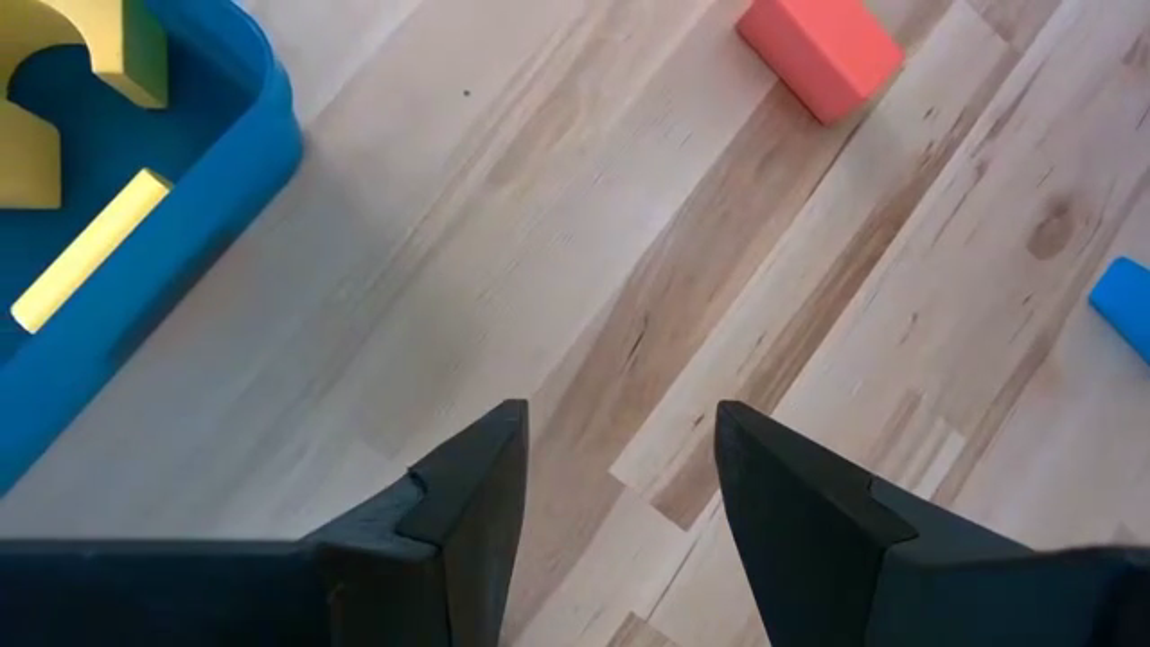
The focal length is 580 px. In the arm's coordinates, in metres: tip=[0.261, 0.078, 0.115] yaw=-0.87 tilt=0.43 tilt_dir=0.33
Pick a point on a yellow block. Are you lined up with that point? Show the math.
Yellow block: pixel (146, 182)
Where the gripper would land: (552, 392)
Offset right in the picture ≈ -0.137 m
Offset up in the picture ≈ 0.071 m
Picture right, in the arm's axes = (cos(yaw), sin(yaw)) = (cos(-0.87), sin(-0.87)) = (0.645, -0.764)
Picture up, in the arm's axes = (-sin(yaw), cos(yaw)) = (0.764, 0.645)
Move = offset right × picture right + offset up × picture up = -0.137 × (0.645, -0.764) + 0.071 × (0.764, 0.645) = (-0.034, 0.150) m
Goal = tip + move = (0.261, 0.078) + (-0.034, 0.150) = (0.227, 0.228) m
Length of the move = √((-0.034)² + 0.150²) = 0.154 m
Lined up (within 0.02 m)? 0.154 ≥ 0.02, so no
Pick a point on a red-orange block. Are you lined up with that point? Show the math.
Red-orange block: pixel (820, 38)
Where the gripper would land: (552, 392)
Offset right in the picture ≈ 0.104 m
Offset up in the picture ≈ 0.141 m
Picture right, in the arm's axes = (cos(yaw), sin(yaw)) = (cos(-0.87), sin(-0.87)) = (0.645, -0.764)
Picture up, in the arm's axes = (-sin(yaw), cos(yaw)) = (0.764, 0.645)
Move = offset right × picture right + offset up × picture up = 0.104 × (0.645, -0.764) + 0.141 × (0.764, 0.645) = (0.175, 0.011) m
Goal = tip + move = (0.261, 0.078) + (0.175, 0.011) = (0.436, 0.089) m
Length of the move = √(0.175² + 0.011²) = 0.175 m
Lined up (within 0.02 m)? 0.175 ≥ 0.02, so no
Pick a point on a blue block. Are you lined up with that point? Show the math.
Blue block: pixel (1120, 297)
Where the gripper would land: (552, 392)
Offset right in the picture ≈ 0.280 m
Offset up in the picture ≈ 0.044 m
Picture right, in the arm's axes = (cos(yaw), sin(yaw)) = (cos(-0.87), sin(-0.87)) = (0.645, -0.764)
Picture up, in the arm's axes = (-sin(yaw), cos(yaw)) = (0.764, 0.645)
Move = offset right × picture right + offset up × picture up = 0.280 × (0.645, -0.764) + 0.044 × (0.764, 0.645) = (0.214, -0.186) m
Goal = tip + move = (0.261, 0.078) + (0.214, -0.186) = (0.475, -0.108) m
Length of the move = √(0.214² + (-0.186)²) = 0.284 m
Lined up (within 0.02 m)? 0.284 ≥ 0.02, so no
